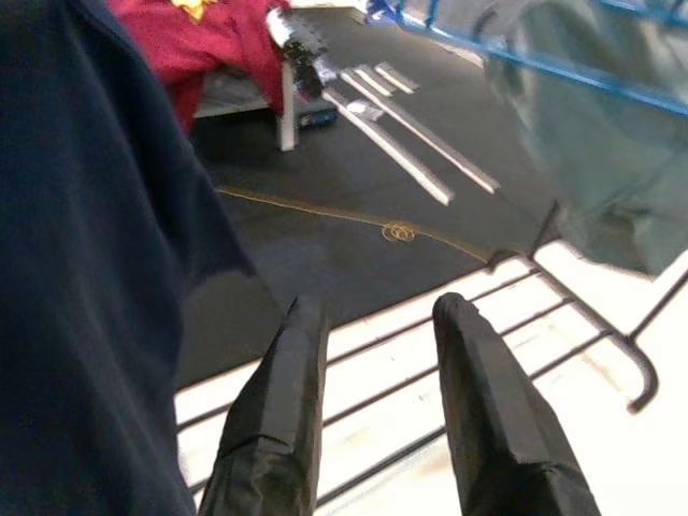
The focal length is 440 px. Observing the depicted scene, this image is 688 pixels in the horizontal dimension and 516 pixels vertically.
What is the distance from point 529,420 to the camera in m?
0.07

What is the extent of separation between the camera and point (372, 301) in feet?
3.32

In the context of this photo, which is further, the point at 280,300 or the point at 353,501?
the point at 280,300

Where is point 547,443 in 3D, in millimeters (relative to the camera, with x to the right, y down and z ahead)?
(29, 27, 63)

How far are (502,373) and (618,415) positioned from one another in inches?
41.94

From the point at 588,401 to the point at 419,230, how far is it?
0.58 meters

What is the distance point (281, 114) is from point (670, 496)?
1.22 meters

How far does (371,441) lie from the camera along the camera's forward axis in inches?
32.04

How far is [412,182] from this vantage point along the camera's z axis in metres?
1.38

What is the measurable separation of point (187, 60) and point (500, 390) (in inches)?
44.69

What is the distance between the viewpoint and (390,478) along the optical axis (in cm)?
77.4

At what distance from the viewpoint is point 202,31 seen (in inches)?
42.04

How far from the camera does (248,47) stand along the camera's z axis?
108.5 centimetres

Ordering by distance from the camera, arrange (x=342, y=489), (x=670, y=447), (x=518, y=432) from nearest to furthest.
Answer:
(x=518, y=432) < (x=342, y=489) < (x=670, y=447)

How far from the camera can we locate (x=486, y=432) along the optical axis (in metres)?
0.07

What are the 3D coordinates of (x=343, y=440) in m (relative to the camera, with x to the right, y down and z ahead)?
(-0.008, 0.338, 0.809)

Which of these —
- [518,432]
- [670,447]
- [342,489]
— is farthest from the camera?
[670,447]

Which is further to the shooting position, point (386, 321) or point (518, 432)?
point (386, 321)

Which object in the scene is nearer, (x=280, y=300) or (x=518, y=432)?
(x=518, y=432)

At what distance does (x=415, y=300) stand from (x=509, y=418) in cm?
99.0

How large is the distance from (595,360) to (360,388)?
0.57 meters

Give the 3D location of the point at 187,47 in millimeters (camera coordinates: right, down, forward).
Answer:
(-383, -506, 1027)

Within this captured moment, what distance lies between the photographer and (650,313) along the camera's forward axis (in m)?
0.89
